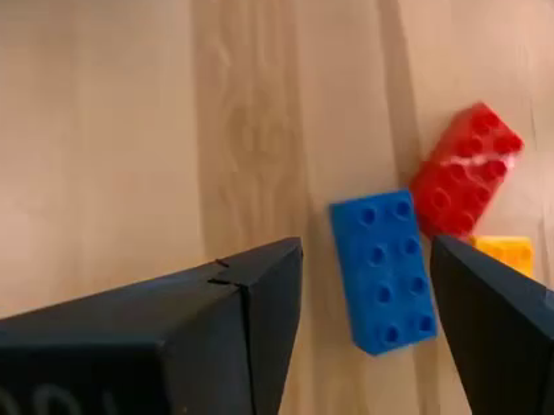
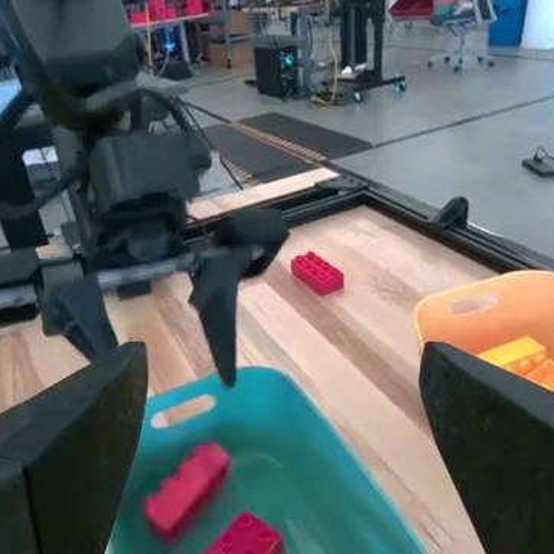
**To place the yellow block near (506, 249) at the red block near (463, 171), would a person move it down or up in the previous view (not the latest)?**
Up.

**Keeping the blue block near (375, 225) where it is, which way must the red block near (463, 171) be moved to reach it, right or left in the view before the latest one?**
Left.

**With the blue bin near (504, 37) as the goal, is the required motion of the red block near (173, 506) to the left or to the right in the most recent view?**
Right.

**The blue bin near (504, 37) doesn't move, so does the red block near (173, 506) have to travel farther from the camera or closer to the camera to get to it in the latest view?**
Farther.

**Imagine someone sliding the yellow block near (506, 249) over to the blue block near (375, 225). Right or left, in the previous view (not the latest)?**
Left.

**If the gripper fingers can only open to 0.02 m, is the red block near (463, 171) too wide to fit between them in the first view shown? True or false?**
True.

